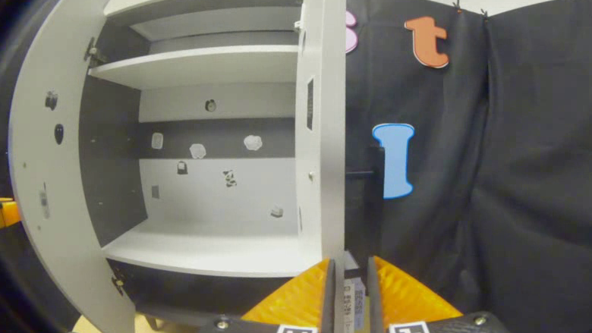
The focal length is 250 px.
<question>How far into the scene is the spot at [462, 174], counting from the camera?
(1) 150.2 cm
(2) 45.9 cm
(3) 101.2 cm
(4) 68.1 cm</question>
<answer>(2) 45.9 cm</answer>
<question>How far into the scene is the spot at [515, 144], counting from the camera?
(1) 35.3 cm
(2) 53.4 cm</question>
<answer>(1) 35.3 cm</answer>
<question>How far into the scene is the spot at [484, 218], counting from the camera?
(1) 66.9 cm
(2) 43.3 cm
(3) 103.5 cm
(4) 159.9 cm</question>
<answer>(2) 43.3 cm</answer>
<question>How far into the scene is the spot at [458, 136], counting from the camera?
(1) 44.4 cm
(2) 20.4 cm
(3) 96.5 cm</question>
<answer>(1) 44.4 cm</answer>
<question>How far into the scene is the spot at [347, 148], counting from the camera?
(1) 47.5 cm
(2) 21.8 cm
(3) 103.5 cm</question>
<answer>(1) 47.5 cm</answer>
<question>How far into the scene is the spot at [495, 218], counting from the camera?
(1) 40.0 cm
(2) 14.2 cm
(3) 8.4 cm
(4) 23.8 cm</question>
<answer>(1) 40.0 cm</answer>
